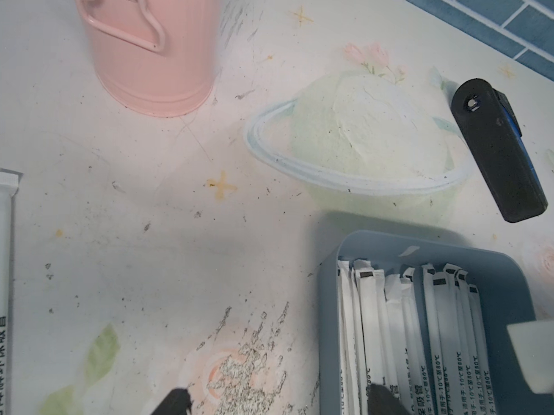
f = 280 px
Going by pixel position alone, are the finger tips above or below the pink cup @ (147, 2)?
Below.
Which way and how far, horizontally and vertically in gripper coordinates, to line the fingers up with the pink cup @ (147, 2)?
Left: 6.8 centimetres, then up: 11.9 centimetres.
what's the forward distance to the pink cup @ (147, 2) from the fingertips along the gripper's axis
11.9 centimetres.
